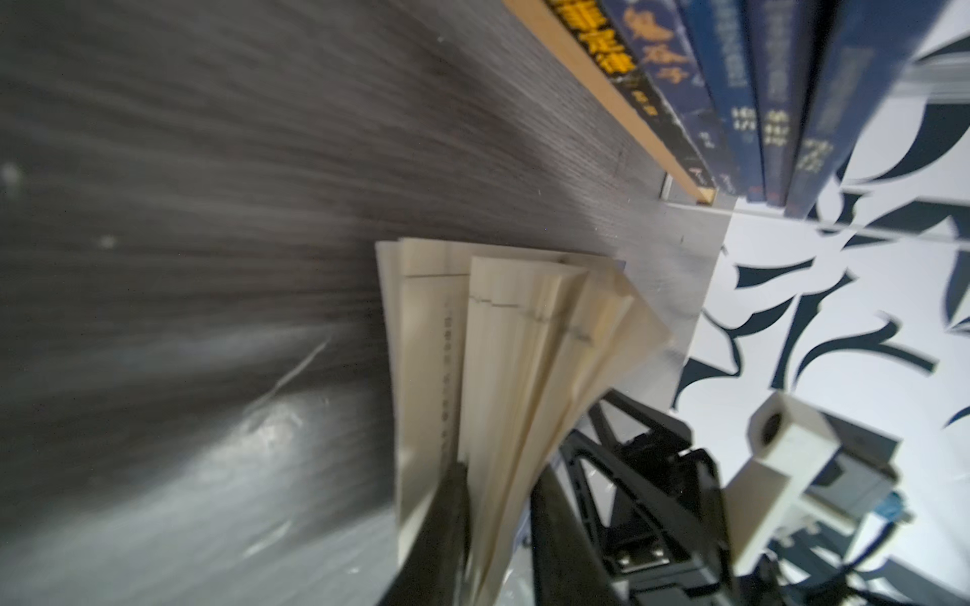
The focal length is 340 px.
If the goal is to get the navy book at [739, 118] farther from the photo's vertical midline, should I tap its right or left side? left
Swiping the navy book at [739, 118] away from the gripper: left or right, from the camera's view? right
